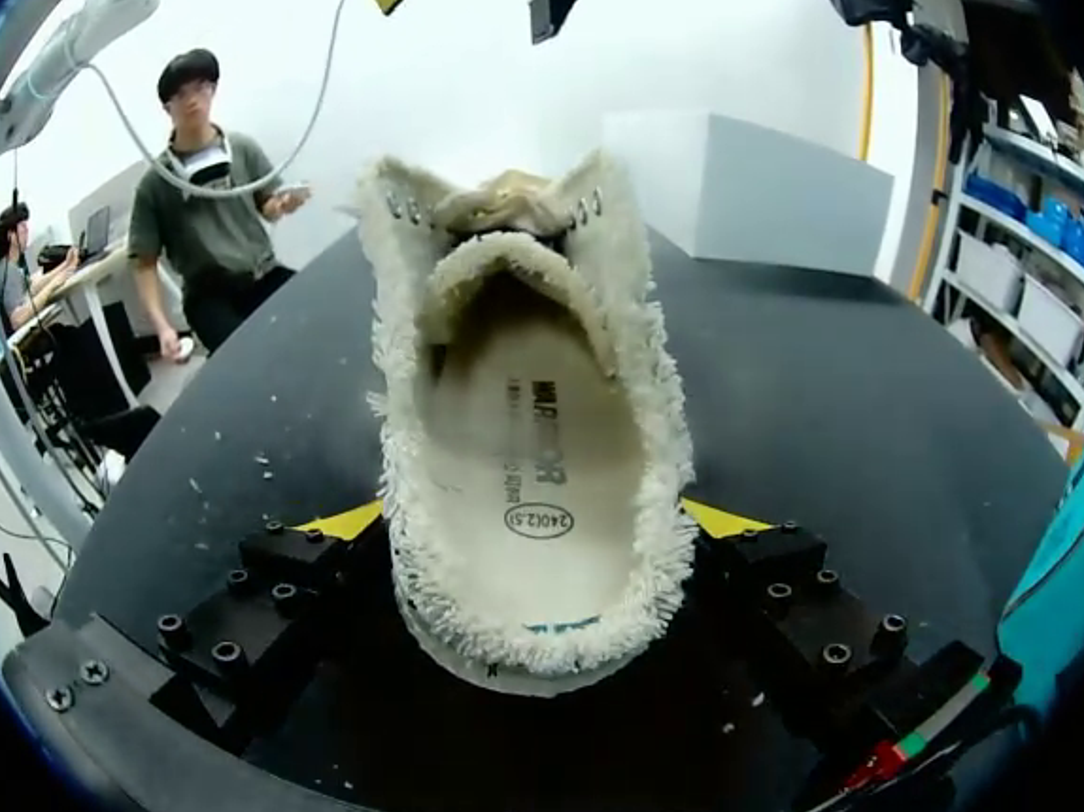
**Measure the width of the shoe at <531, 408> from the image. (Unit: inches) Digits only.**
2.7

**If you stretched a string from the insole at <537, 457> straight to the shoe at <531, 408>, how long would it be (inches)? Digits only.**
0.9

